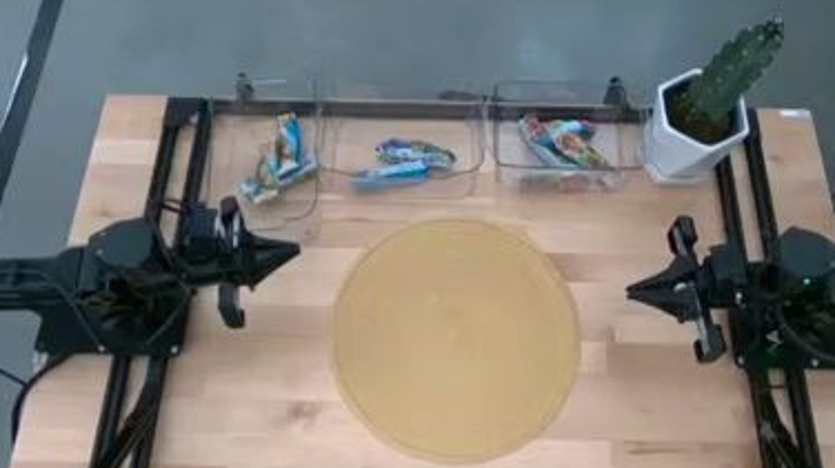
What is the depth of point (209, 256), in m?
0.851
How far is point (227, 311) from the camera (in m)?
0.825
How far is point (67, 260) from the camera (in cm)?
87.1
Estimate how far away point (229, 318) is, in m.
0.835
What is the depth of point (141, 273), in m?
0.822
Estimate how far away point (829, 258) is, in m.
0.794
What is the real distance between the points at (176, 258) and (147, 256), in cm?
6.2
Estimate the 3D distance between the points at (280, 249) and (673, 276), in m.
0.492
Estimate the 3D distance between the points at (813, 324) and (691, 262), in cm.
19.5
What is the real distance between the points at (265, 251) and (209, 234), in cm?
8.2
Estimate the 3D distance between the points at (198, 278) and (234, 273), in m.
0.047
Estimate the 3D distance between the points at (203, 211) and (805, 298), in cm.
74.6
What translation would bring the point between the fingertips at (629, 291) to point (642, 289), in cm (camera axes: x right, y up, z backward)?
1.9, 0.2, -0.8
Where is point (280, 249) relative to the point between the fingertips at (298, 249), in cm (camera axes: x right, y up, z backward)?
-2.0, 0.0, 1.1
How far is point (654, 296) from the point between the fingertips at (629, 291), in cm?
3.0
